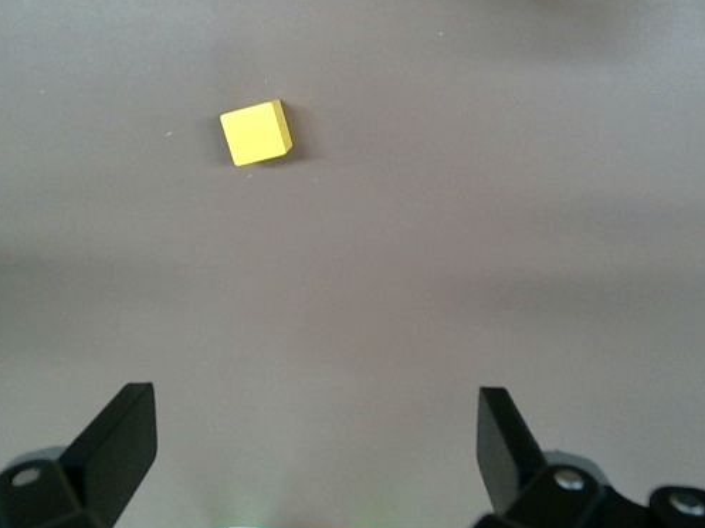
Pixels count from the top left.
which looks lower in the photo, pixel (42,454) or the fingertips Pixel (42,454)
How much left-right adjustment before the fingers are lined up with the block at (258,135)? Left 7.5 centimetres
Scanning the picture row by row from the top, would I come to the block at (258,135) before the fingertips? Yes
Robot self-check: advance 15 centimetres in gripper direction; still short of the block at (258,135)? Yes
